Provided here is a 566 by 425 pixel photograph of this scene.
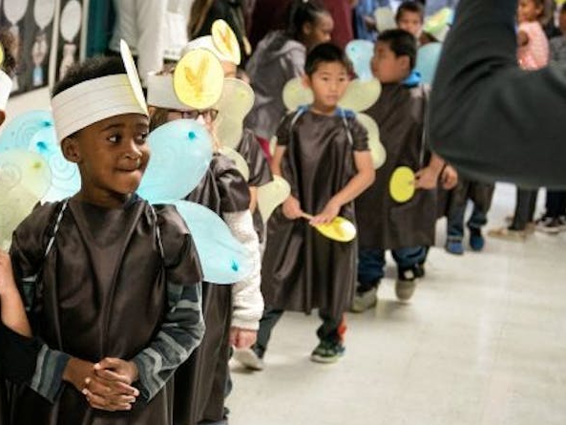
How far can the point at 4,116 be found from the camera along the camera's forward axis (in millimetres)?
3458

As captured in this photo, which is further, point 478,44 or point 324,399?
point 324,399

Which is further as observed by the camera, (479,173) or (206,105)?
(206,105)

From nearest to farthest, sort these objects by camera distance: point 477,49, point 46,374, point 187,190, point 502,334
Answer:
point 477,49 → point 46,374 → point 187,190 → point 502,334

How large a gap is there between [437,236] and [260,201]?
14.4 feet

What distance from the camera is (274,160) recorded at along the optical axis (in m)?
5.24

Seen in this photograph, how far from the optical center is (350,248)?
525 centimetres

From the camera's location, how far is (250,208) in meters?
3.88

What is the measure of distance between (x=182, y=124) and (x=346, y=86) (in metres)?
2.19

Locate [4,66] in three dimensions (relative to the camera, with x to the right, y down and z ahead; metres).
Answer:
(-0.74, -0.39, 3.79)

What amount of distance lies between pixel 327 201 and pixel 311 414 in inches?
32.0

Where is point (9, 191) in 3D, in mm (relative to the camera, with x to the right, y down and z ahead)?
(-538, -41, 2797)

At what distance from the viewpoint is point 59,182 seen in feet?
9.48

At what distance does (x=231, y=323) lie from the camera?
3.81 m

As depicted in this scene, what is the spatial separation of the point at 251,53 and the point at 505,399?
3.47m

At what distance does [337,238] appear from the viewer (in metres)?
5.11

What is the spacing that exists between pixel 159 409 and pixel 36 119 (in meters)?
0.71

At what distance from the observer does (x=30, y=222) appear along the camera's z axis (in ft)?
8.88

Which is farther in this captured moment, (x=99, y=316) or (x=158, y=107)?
(x=158, y=107)

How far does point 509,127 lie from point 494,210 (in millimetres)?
8403

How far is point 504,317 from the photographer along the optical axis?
258 inches

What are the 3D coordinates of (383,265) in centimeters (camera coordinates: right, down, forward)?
(44, 23, 649)

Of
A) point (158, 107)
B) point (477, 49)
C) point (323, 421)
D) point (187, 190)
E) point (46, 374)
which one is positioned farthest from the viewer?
point (323, 421)
